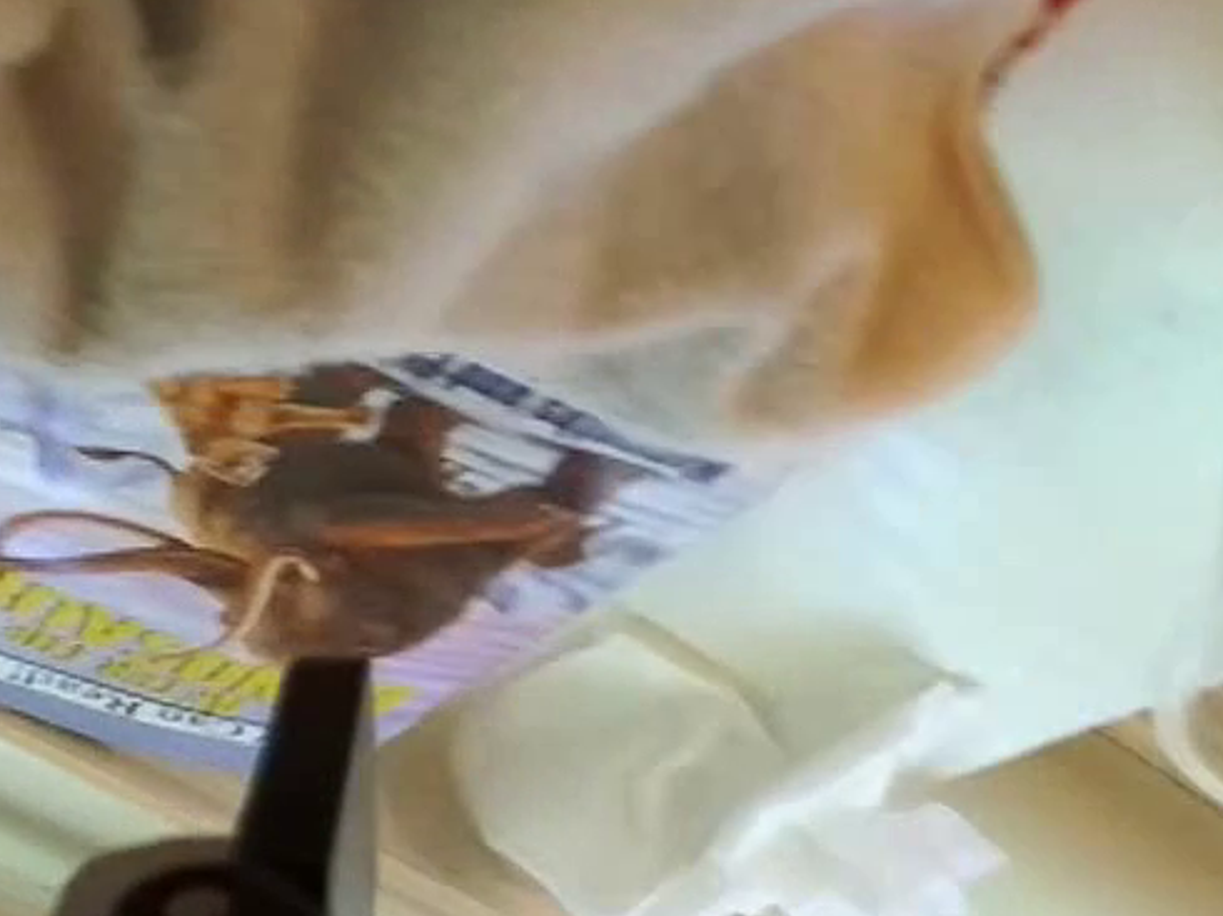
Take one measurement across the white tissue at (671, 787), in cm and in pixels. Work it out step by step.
Real size ≈ 14.3 cm
Edge pixels: (462, 800), (937, 771)
Apparent size = sqrt((937 - 462)^2 + (800 - 771)^2) = 476 px
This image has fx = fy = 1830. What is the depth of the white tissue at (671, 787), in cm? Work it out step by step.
Distance = focal length * real size / apparent size = 1830 * 14.3 / 476 = 55.0 cm
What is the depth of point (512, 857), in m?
0.55
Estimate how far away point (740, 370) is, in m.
0.26
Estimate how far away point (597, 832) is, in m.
0.54
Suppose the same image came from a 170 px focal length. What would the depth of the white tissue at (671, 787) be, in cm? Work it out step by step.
Distance = focal length * real size / apparent size = 170 * 14.3 / 476 = 5.1 cm
